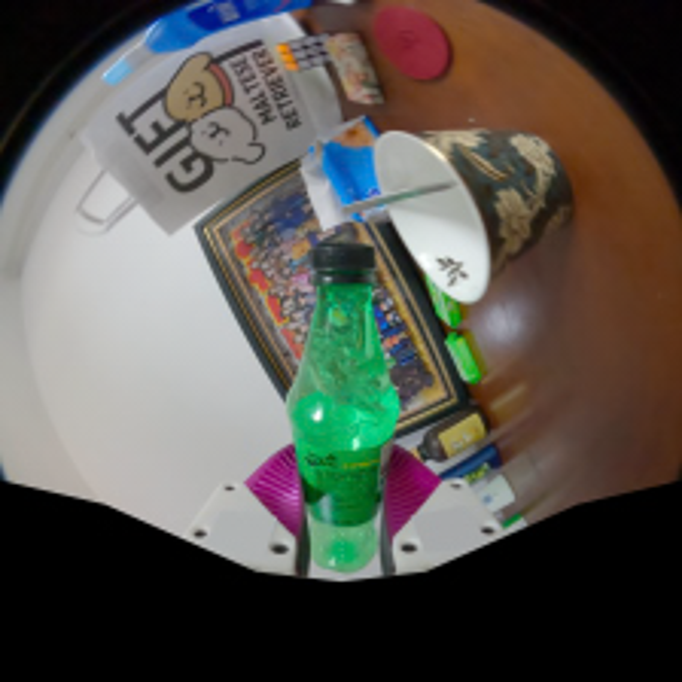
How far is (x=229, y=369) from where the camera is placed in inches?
23.28

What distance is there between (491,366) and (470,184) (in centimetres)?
33.1

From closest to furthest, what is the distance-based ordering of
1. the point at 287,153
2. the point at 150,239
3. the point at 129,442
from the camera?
the point at 287,153, the point at 150,239, the point at 129,442

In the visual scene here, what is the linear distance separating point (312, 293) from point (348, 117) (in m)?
0.33

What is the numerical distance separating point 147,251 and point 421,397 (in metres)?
0.76

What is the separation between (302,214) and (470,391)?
18.88 inches

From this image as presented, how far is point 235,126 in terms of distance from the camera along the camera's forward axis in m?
0.26

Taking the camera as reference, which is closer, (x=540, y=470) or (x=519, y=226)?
(x=519, y=226)

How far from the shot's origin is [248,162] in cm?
32.5

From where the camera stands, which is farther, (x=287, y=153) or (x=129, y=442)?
(x=129, y=442)

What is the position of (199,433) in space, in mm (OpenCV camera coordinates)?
(-390, 258, 625)

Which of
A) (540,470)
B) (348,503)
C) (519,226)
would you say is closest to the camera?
(519,226)

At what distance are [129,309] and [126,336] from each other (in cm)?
8.1

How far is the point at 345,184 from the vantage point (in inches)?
11.52

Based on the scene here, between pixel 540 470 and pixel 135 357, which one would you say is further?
pixel 135 357

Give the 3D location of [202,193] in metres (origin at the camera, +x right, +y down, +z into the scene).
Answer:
(-0.223, -0.236, 0.336)

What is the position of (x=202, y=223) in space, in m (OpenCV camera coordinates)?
(-0.297, -0.248, 0.473)

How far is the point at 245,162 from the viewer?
32.3cm

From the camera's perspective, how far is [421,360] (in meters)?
0.50

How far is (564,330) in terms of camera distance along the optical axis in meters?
0.15

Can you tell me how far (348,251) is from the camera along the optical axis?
0.09 m

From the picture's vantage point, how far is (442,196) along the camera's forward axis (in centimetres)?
13.4

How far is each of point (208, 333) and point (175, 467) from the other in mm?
478
